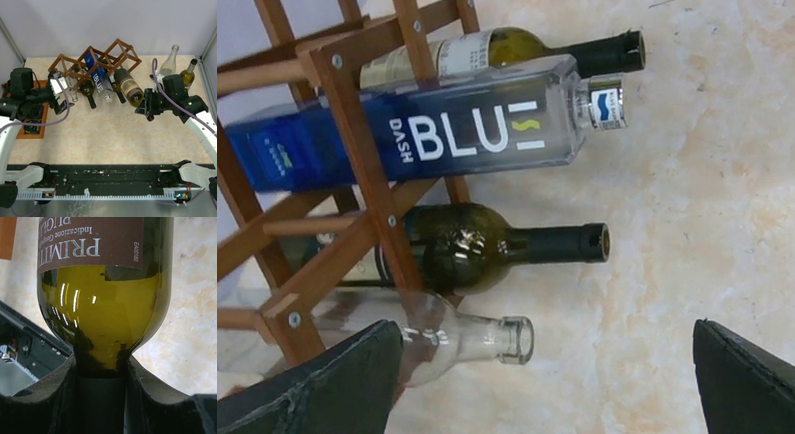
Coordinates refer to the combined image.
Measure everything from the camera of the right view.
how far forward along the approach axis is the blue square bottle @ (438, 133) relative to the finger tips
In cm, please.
20.8cm
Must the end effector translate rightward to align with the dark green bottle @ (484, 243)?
no
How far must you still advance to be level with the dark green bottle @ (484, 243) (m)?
0.185m
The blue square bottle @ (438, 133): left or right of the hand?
left
